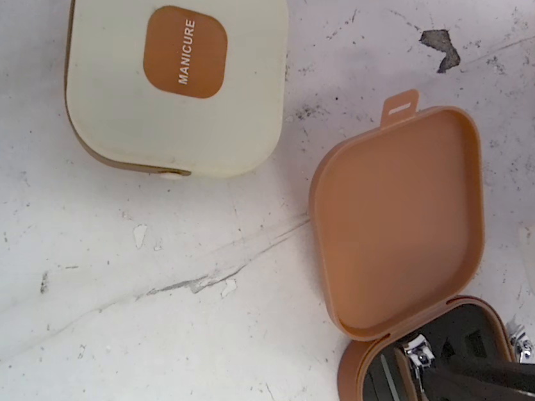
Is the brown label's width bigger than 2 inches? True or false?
false
